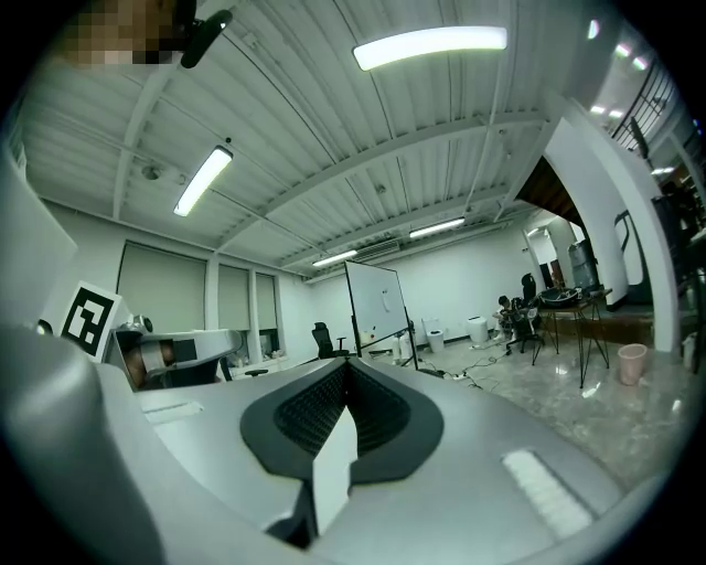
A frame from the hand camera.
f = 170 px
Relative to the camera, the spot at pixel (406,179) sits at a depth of 218cm.
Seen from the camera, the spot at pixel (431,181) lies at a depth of 226cm.
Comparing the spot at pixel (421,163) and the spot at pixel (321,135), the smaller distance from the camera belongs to the spot at pixel (321,135).
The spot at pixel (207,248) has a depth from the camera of 263cm.
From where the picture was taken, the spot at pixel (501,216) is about 318cm away.
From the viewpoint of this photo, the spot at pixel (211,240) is 251cm away.
